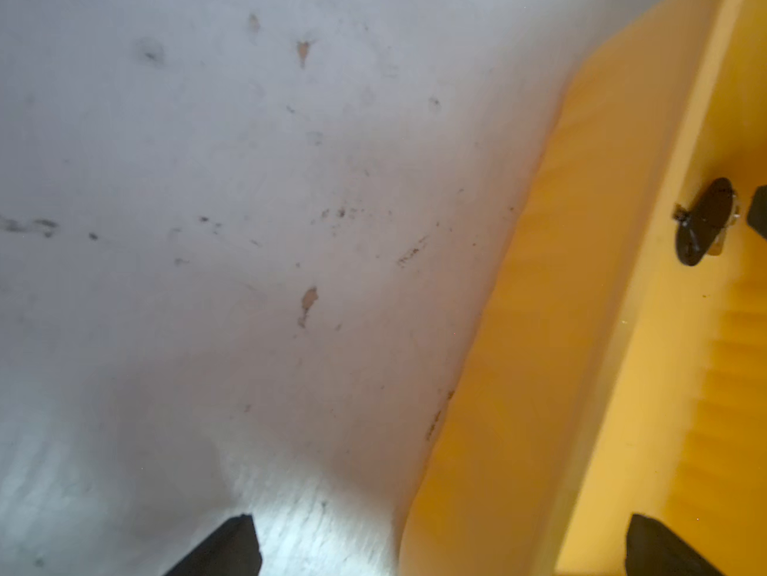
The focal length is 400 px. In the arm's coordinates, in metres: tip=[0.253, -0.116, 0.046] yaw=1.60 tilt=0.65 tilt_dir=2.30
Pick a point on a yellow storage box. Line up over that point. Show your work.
Yellow storage box: pixel (669, 390)
Spot straight below the gripper: (439, 541)
Error right in the image ~ 0.150 m
Error up in the image ~ 0.009 m
Image right, in the arm's axes = (cos(yaw), sin(yaw)) = (cos(1.60), sin(1.60)) = (-0.029, 1.000)
Image up, in the arm's axes = (-sin(yaw), cos(yaw)) = (-1.000, -0.029)
Move = error right * image right + error up * image up = 0.150 * (-0.029, 1.000) + 0.009 * (-1.000, -0.029) = (-0.013, 0.150) m
Target = tip + move = (0.253, -0.116) + (-0.013, 0.150) = (0.240, 0.034) m
Distance to move = sqrt((-0.013)**2 + 0.150**2) = 0.151 m
Lined up before moving (within 0.02 m)? 0.151 >= 0.02, so no
